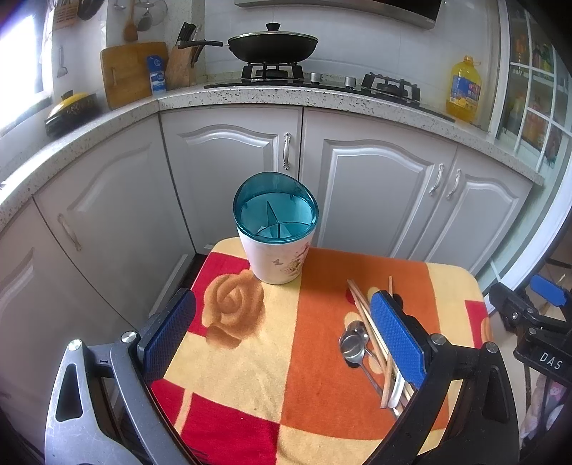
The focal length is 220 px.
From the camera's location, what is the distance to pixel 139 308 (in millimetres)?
611

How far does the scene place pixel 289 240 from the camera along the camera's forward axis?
0.906 ft

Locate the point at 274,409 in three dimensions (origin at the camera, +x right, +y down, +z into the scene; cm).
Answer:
(-1.0, 22.1, 21.4)

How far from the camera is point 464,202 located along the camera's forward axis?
537 mm

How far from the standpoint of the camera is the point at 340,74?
81.2 centimetres

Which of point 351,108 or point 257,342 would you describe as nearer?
point 257,342

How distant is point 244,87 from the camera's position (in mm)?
462

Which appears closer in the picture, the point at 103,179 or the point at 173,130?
the point at 103,179

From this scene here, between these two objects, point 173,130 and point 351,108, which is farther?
point 173,130

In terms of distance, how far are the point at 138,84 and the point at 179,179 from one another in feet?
1.632

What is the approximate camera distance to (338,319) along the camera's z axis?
1.033 ft

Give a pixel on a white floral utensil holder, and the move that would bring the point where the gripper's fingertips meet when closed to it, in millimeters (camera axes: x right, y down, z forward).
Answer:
(275, 250), offset (-9, -14, 155)

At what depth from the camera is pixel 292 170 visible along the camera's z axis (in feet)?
2.010

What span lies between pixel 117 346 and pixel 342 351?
0.287m

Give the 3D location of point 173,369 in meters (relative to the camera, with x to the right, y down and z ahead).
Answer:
(-0.155, 0.191, 0.240)

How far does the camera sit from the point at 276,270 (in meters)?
0.323

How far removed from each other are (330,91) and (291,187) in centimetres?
31.4

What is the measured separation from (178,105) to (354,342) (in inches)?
27.33
